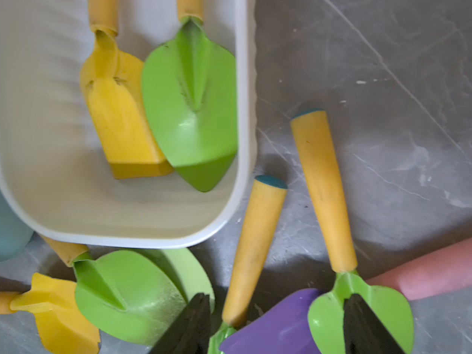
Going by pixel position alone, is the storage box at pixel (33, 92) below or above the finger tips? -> above
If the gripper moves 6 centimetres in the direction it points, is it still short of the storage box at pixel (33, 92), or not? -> yes
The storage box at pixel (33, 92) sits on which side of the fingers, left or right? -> left
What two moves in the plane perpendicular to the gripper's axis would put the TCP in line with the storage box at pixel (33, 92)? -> left by 16.3 centimetres and up by 5.1 centimetres
